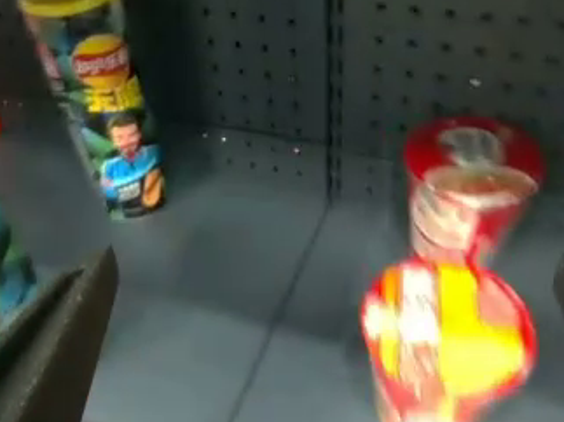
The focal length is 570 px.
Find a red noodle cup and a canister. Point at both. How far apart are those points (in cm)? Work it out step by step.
Red noodle cup: pixel (428, 414), depth ~ 32.9 cm
Canister: pixel (70, 6), depth ~ 38.8 cm
Difference across the image ~ 35.2 cm
Depth difference = 38.8 - 32.9 = 5.9 cm
Distance = sqrt(difference across the image**2 + depth difference**2) = sqrt(35.2**2 + 5.9**2) = 35.7 cm
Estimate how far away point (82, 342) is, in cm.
9.9
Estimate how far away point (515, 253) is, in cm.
49.3
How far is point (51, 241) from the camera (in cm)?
52.3
